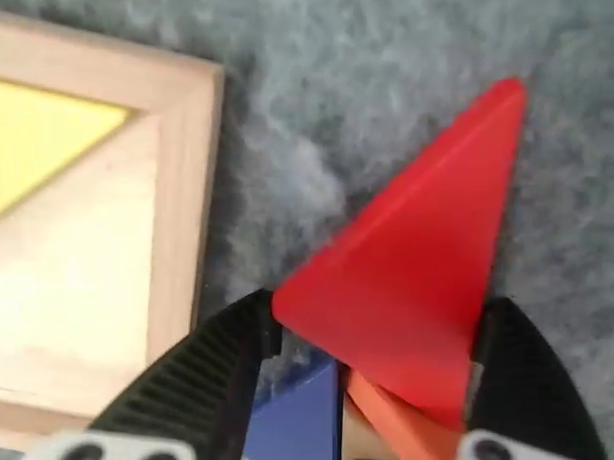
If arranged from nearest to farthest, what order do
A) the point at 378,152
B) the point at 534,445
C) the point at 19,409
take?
1. the point at 534,445
2. the point at 378,152
3. the point at 19,409

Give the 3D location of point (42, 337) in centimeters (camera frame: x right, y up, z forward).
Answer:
(-7.3, -3.0, 12.8)

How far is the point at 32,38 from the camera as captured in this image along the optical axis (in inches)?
3.14

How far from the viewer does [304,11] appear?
3.30 inches

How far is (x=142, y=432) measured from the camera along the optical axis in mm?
78

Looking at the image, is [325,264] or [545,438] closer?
[545,438]

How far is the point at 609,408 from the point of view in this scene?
129 millimetres

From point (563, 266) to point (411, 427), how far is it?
0.054 metres

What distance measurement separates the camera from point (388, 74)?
0.290ft

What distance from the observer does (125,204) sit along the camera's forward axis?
10.6 cm

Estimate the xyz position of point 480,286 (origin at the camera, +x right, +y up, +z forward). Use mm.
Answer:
(39, -13, 105)

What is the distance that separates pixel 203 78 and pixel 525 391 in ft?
0.268

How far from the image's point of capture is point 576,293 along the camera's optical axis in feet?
0.364

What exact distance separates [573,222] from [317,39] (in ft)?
0.223

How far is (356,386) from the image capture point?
0.124 m

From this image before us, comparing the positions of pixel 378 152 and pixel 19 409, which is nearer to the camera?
pixel 378 152

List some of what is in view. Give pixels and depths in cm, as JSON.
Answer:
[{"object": "red triangle", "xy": [412, 276], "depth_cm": 10.3}]

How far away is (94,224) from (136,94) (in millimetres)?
39
